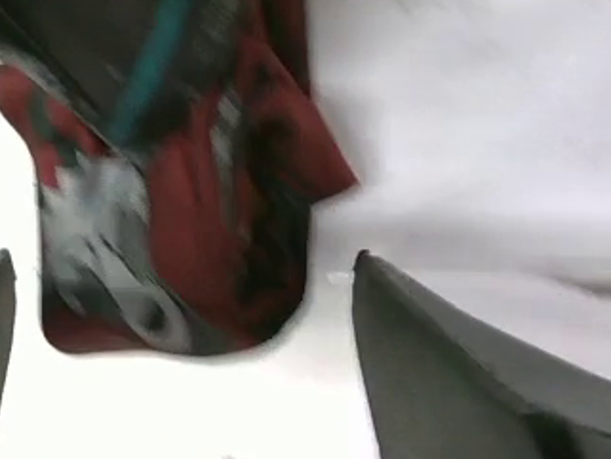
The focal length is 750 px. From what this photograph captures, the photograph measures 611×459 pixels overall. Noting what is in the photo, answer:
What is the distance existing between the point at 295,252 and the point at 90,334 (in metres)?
0.04

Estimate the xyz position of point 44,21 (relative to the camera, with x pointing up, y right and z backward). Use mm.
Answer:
(27, -34, -93)

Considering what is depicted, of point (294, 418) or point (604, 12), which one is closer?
point (604, 12)

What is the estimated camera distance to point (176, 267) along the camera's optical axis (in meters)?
0.12

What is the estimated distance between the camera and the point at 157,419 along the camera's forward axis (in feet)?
0.61

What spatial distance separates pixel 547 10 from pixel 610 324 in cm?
6.5

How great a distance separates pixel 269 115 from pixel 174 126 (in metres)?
0.02

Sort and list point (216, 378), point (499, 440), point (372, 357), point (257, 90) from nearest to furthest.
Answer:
1. point (499, 440)
2. point (257, 90)
3. point (372, 357)
4. point (216, 378)

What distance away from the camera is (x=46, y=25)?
9.4 cm

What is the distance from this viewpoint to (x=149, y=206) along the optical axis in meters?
0.12

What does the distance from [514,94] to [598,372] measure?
0.205ft

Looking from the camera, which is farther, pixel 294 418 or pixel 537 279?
pixel 294 418

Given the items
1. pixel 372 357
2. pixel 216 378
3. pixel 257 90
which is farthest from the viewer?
pixel 216 378

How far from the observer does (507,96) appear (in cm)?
14.4

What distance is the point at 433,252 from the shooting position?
15.9cm

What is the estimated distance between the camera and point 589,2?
0.445ft

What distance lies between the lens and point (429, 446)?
110 mm

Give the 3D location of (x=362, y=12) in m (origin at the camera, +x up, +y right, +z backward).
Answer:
(0.041, 0.011, -0.140)

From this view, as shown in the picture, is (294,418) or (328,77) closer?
(328,77)

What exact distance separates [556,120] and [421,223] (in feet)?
0.10

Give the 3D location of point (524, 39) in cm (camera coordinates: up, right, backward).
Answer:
(3.5, 3.9, -13.9)

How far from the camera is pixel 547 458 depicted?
76 mm

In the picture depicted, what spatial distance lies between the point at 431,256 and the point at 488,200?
1.6cm
